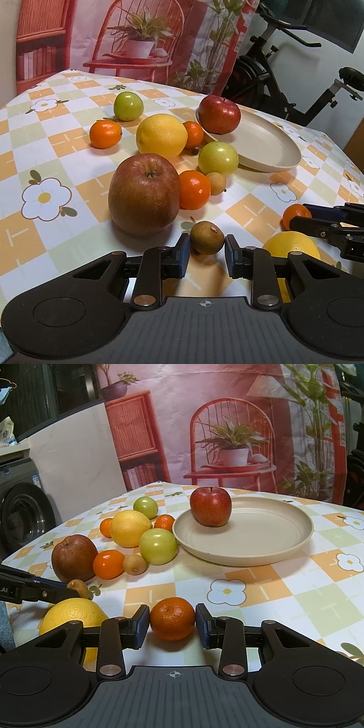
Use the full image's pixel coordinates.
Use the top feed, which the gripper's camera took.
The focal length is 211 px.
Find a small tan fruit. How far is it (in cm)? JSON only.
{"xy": [216, 183], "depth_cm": 22.0}
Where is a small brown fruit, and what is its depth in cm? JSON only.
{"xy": [207, 237], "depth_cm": 14.8}
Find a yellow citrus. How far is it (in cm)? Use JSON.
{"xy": [161, 134], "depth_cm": 21.5}
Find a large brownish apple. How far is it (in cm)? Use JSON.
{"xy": [144, 193], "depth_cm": 14.0}
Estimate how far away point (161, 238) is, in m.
0.176
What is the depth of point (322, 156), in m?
0.451
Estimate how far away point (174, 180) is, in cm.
16.0
